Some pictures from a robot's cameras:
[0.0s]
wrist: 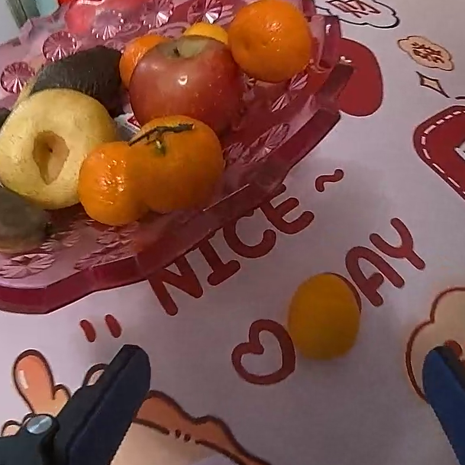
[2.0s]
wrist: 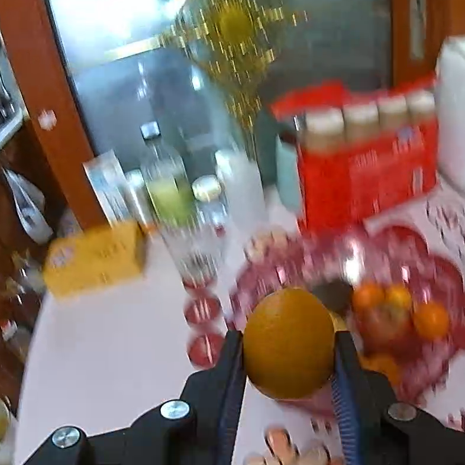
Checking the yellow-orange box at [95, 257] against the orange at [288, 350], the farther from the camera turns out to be the yellow-orange box.
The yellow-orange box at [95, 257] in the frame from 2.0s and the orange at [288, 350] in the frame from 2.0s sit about 541 millimeters from each other.
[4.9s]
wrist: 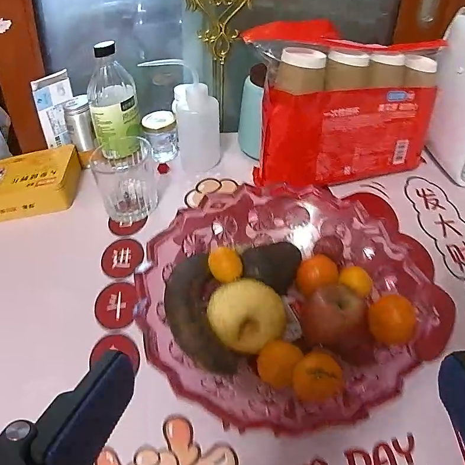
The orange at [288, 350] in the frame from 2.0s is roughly 29 millimeters across.
